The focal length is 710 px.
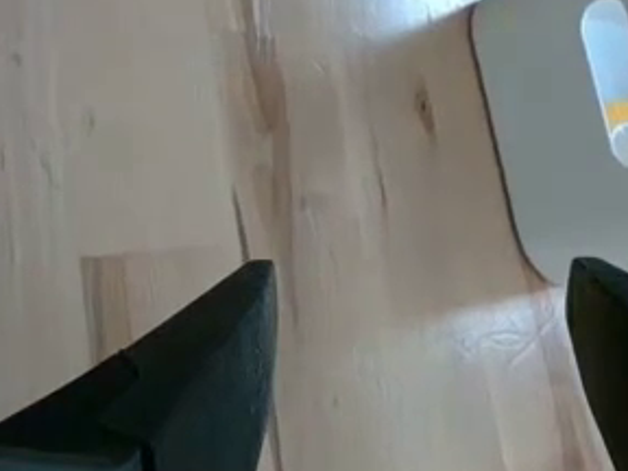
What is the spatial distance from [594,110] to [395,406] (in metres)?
0.12

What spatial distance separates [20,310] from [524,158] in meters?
0.18

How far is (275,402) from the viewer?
19.7cm

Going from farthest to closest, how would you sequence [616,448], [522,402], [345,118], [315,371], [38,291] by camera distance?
1. [522,402]
2. [345,118]
3. [315,371]
4. [38,291]
5. [616,448]

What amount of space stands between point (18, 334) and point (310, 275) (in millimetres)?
81

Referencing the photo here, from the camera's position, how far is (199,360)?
0.242ft

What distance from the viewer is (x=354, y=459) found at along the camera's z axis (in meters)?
0.21

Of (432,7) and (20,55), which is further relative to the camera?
(432,7)

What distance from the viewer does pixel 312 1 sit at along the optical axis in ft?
0.77

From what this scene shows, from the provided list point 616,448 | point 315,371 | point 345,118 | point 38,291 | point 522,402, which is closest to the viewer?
point 616,448

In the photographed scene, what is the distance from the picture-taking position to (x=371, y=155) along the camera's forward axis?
0.24 metres

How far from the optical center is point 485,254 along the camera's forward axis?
0.26 metres

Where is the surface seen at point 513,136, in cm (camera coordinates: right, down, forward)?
(7.6, -3.8, 26.4)

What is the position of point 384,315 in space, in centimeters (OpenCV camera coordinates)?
(2.3, 2.5, 22.5)

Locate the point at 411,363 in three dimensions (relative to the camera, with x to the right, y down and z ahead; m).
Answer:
(0.031, 0.040, 0.228)

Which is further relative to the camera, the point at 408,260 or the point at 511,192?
the point at 511,192

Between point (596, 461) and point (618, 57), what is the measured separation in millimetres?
154

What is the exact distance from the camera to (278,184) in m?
0.21

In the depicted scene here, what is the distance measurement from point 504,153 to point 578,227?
0.140 ft

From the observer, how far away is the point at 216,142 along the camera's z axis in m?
0.20

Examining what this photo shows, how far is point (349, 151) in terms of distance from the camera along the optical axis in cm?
23.1

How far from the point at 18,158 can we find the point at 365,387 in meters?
0.12

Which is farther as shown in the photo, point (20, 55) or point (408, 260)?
point (408, 260)
